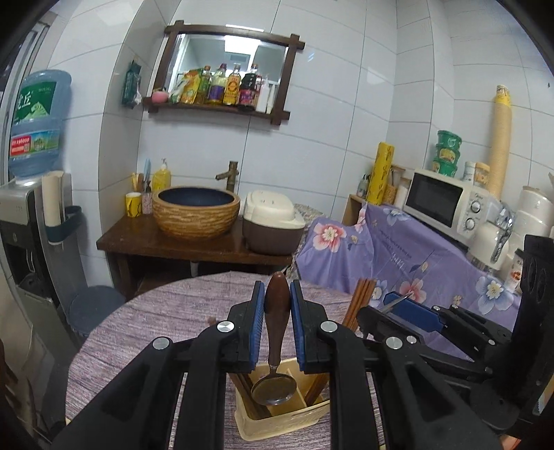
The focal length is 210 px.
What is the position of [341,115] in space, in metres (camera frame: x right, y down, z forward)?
(0.376, -0.690, 1.080)

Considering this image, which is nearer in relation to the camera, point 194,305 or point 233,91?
point 194,305

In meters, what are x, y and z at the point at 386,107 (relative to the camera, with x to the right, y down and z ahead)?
(0.732, -0.833, 1.105)

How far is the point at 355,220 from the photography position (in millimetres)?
1268

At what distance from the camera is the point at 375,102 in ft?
3.540

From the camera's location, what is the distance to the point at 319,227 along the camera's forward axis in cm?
86.3

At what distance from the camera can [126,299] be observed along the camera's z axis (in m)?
0.730

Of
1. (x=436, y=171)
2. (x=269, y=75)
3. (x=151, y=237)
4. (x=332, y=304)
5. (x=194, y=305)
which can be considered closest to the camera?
(x=194, y=305)

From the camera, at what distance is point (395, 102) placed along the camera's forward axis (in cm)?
106.6

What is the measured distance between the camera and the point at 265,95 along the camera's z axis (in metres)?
0.886

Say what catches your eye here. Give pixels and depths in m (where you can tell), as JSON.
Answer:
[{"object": "purple woven cloth", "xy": [156, 329], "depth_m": 0.366}, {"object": "cream divided utensil holder", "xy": [277, 421]}, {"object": "water dispenser", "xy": [35, 208]}, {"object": "ladle-like spoon", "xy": [276, 312], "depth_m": 0.113}, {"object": "microwave", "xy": [447, 204], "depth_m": 0.700}, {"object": "basin", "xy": [196, 213], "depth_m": 0.697}]

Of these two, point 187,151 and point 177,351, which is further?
point 187,151

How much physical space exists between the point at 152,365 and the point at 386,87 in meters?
1.621

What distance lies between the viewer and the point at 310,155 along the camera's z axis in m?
1.145

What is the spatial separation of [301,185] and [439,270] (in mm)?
860

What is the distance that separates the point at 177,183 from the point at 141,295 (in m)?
0.752

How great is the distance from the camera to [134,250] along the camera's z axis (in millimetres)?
652

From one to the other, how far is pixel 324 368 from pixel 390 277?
3.156 ft
